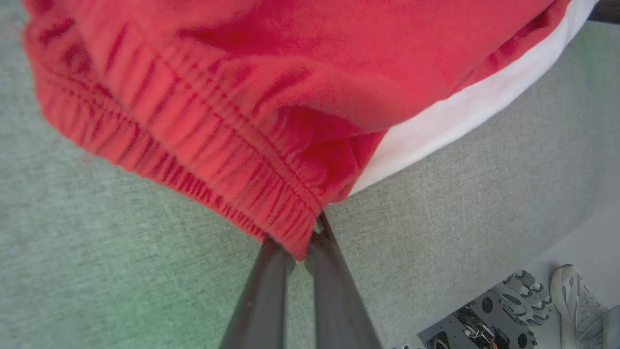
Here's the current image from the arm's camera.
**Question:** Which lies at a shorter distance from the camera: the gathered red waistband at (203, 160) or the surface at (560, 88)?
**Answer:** gathered red waistband at (203, 160)

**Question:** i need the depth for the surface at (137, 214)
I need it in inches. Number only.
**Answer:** 3.1

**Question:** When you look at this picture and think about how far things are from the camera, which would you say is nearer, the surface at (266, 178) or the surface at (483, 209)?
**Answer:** surface at (266, 178)

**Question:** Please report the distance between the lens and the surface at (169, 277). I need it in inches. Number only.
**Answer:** 3.2

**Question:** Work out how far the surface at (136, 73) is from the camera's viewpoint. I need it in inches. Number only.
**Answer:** 2.4

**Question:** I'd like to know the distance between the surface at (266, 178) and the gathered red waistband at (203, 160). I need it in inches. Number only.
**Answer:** 0.8

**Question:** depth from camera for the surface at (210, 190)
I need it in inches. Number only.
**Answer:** 3.1

